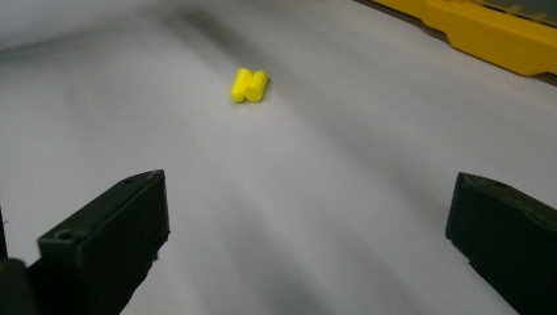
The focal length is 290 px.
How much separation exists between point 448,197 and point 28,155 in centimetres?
26.8

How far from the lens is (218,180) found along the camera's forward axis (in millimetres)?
164

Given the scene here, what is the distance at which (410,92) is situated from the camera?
0.598 ft

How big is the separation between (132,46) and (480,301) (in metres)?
0.317

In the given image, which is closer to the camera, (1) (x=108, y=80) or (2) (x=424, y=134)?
(2) (x=424, y=134)

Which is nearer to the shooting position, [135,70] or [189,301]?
[189,301]

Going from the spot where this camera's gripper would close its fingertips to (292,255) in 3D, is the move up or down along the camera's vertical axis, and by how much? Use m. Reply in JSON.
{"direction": "down", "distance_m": 0.039}

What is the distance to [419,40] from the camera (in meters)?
0.212

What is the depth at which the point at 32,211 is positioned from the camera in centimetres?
17.0

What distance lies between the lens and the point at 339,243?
132 millimetres

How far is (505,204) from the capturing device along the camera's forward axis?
0.205 ft

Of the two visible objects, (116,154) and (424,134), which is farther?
(116,154)

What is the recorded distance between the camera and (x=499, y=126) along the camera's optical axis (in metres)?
0.156

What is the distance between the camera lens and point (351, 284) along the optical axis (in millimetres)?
121

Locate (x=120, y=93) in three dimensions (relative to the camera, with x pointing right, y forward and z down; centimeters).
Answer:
(-12.7, 22.9, -5.1)

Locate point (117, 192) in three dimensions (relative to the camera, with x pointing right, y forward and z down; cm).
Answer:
(-4.2, 7.4, 0.9)

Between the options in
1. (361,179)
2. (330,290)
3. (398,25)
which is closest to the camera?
(330,290)

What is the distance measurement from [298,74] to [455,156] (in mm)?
116

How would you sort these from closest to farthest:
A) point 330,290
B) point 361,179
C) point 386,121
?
point 330,290
point 361,179
point 386,121

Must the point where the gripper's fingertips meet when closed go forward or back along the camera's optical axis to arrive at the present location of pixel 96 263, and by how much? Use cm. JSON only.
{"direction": "back", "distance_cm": 5.4}

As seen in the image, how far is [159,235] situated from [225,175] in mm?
82

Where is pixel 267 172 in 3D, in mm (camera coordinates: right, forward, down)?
(-6, 162, 9)

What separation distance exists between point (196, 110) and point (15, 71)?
21.5 cm

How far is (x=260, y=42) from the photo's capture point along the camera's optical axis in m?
0.242

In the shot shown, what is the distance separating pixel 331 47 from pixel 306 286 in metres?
0.175

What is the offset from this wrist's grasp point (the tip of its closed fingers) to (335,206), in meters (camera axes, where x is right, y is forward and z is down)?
(0.020, 0.031, 0.018)

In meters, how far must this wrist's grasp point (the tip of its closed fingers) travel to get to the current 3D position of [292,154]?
0.056
